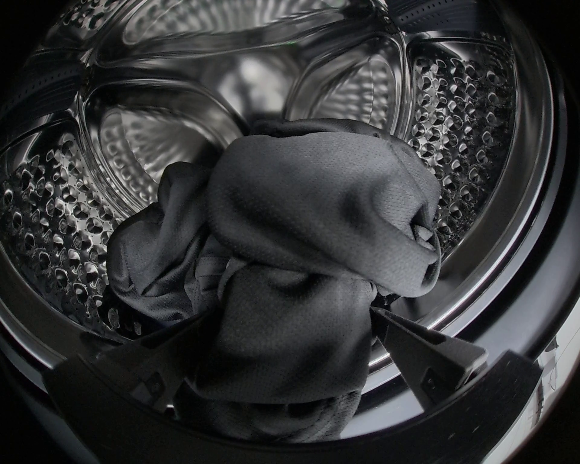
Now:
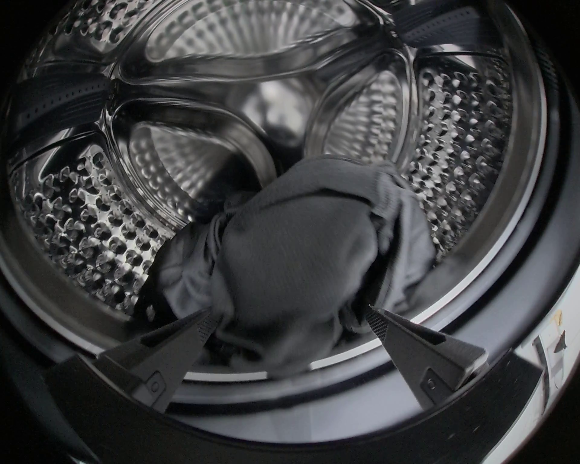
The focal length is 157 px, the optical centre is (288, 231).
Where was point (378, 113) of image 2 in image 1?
[368, 100]
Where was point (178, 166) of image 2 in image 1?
[149, 154]
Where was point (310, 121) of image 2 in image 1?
[289, 100]
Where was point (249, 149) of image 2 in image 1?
[223, 132]
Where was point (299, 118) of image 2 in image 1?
[279, 98]
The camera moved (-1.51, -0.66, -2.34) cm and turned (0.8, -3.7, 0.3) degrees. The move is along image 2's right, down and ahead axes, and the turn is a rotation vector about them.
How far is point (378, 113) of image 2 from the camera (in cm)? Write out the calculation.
Same point in image 1: (368, 100)
Lens distortion: too large to triangulate
Depth ≈ 20.3 cm
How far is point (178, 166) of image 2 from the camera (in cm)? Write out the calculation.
Same point in image 1: (149, 154)
Lens distortion: too large to triangulate
Depth ≈ 18.6 cm
